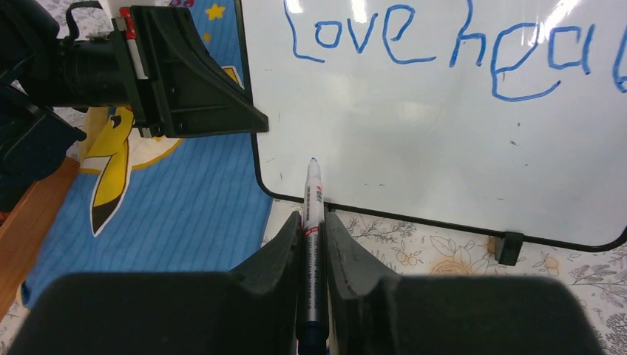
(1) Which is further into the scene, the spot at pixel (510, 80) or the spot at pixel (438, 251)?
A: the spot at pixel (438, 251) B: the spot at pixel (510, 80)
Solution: A: the spot at pixel (438, 251)
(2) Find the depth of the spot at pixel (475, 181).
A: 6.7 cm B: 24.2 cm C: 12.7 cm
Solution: B: 24.2 cm
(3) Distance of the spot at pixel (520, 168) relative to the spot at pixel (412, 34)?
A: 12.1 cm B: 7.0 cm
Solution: A: 12.1 cm
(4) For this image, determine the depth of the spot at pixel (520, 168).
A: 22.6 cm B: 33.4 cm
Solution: A: 22.6 cm
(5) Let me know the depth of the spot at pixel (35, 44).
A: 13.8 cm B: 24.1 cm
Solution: B: 24.1 cm
